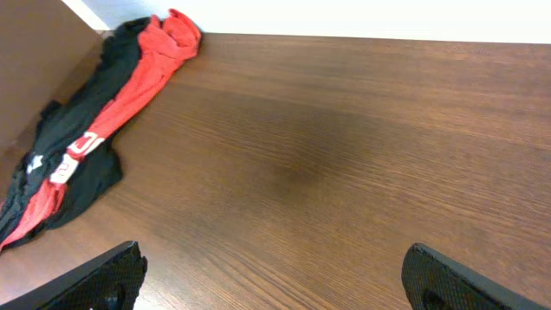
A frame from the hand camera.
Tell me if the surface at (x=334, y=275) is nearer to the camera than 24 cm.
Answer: No
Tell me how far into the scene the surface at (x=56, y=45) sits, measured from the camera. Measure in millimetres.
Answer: Roughly 786 mm.
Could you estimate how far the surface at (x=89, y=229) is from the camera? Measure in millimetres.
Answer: Roughly 488 mm from the viewpoint.
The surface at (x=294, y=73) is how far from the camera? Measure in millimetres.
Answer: Looks like 483 mm.
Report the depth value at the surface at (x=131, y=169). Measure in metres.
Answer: The camera is 0.522 m from the surface at (x=131, y=169).
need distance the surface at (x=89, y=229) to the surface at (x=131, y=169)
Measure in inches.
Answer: About 4.8 in, straight-line.
